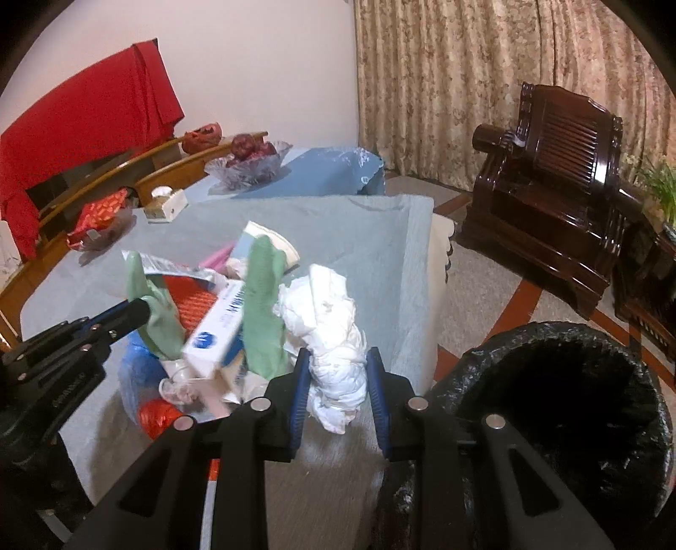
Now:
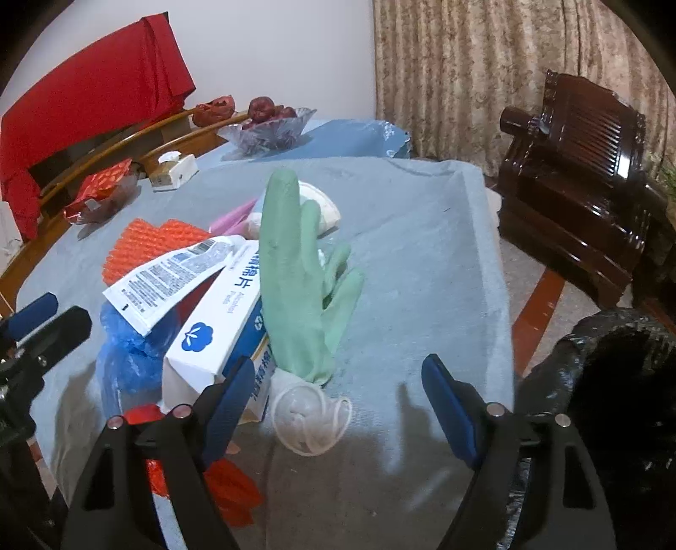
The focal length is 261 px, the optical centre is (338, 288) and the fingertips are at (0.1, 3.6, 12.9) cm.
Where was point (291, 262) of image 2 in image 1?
[263, 302]
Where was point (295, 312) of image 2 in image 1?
[263, 335]
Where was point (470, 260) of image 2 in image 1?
[395, 286]
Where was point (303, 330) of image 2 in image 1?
[268, 347]
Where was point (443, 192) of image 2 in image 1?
[391, 225]
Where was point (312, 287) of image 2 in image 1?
[276, 318]
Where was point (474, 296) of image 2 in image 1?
[394, 316]
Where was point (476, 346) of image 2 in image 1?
[389, 355]
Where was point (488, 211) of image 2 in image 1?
[425, 242]
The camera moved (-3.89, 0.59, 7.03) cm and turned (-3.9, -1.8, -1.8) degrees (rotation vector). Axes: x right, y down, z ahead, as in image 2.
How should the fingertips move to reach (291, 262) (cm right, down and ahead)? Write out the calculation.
Match in image 1: (263, 302)
Lens distortion: too large to triangulate
Depth by eye ≈ 13.8 cm
Right of the camera = (x - centre x) * depth / focal length = (291 - 338) * 13.8 / 261 = -2.5 cm
Down from the camera = (y - centre y) * depth / focal length = (262 - 288) * 13.8 / 261 = -1.4 cm
From the fingertips = (right, down, depth) - fingertips = (-2.5, -1.4, 13.8) - (0.1, 3.6, 12.9) = (-2.6, -5.0, 0.9) cm
Is that point where the fingertips would close? no
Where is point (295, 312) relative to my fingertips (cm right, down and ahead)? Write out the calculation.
Match in image 1: (263, 335)
Lens distortion: too large to triangulate
Depth by eye ≈ 13.8 cm
Right of the camera = (x - centre x) * depth / focal length = (295 - 338) * 13.8 / 261 = -2.3 cm
Down from the camera = (y - centre y) * depth / focal length = (312 - 288) * 13.8 / 261 = 1.3 cm
From the fingertips = (right, down, depth) - fingertips = (-2.3, 1.3, 13.8) - (0.1, 3.6, 12.9) = (-2.4, -2.3, 0.9) cm
Is that point where the fingertips would close? no
